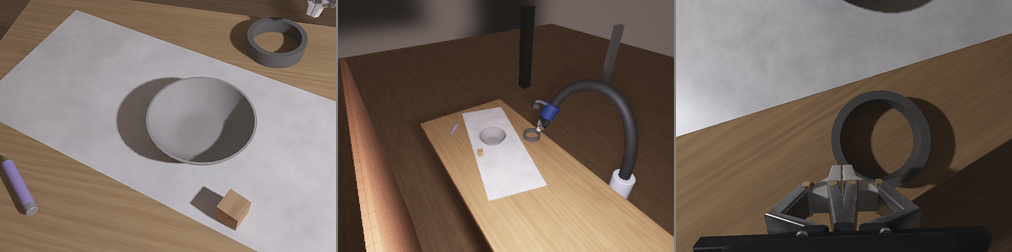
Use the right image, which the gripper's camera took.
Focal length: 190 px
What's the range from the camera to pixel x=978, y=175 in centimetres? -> 88.7 cm or so.
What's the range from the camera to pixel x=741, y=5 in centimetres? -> 21.9 cm or so.
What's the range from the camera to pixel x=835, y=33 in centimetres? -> 21.2 cm or so.
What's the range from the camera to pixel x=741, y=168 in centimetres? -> 20.4 cm or so.
